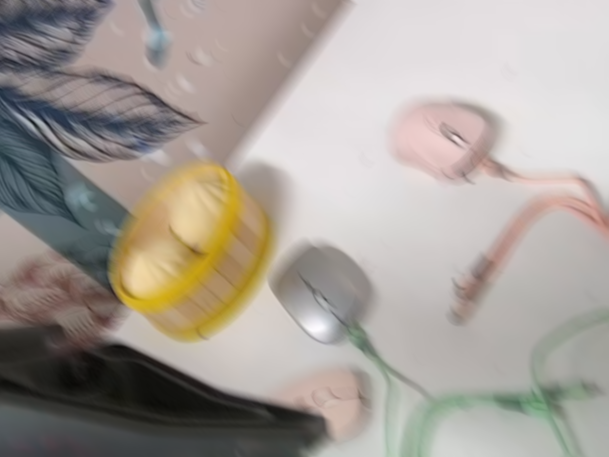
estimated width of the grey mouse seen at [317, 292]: 6 centimetres
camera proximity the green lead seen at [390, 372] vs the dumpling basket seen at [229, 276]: the green lead
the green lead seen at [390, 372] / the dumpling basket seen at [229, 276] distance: 20 centimetres
